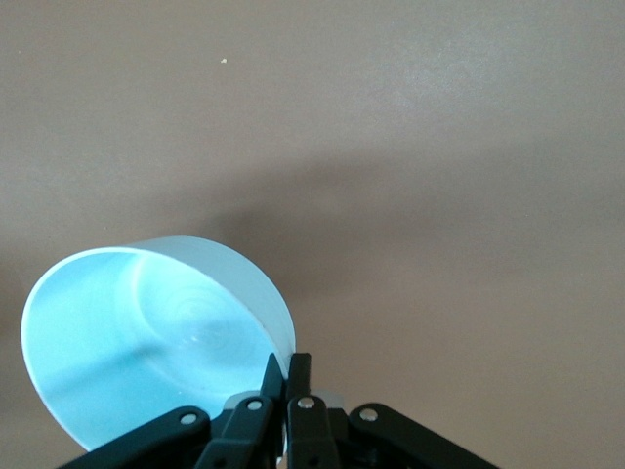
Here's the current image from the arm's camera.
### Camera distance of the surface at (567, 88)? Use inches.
12.6 inches

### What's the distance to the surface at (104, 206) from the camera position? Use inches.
16.2 inches

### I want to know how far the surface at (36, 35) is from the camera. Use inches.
14.5 inches

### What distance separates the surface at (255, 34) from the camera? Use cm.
34.2 centimetres

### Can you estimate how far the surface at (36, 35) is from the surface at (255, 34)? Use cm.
22.2 centimetres

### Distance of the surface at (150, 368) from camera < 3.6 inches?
no

